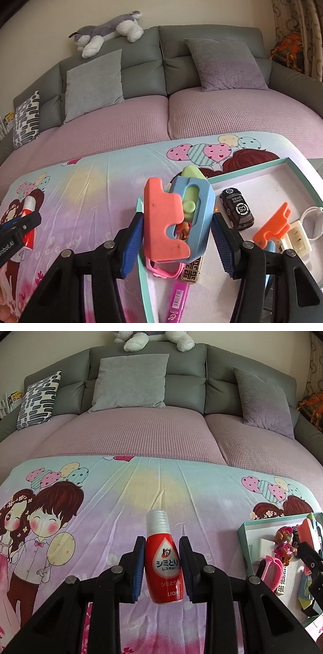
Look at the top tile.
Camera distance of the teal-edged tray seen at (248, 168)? Approx. 22.5 cm
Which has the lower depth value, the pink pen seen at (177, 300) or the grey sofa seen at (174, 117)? The pink pen
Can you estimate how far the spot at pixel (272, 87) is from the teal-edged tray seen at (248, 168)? Approx. 91.6 cm
